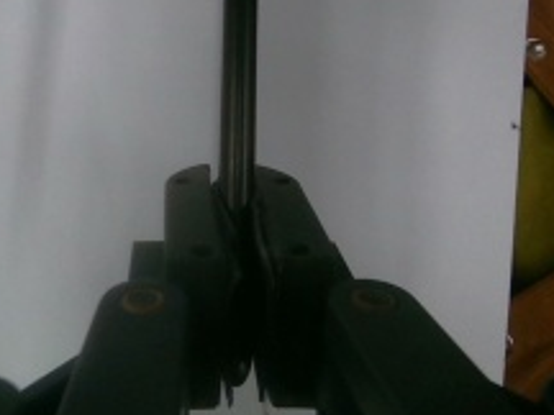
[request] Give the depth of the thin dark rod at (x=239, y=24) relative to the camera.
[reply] 95 mm, roughly.
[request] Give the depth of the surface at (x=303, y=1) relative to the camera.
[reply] 158 mm, roughly.
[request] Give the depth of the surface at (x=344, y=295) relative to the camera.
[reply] 75 mm, roughly.
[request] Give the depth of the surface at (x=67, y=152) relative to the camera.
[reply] 133 mm, roughly.
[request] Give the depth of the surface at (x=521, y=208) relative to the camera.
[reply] 270 mm, roughly.
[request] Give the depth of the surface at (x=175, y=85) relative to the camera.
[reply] 144 mm, roughly.
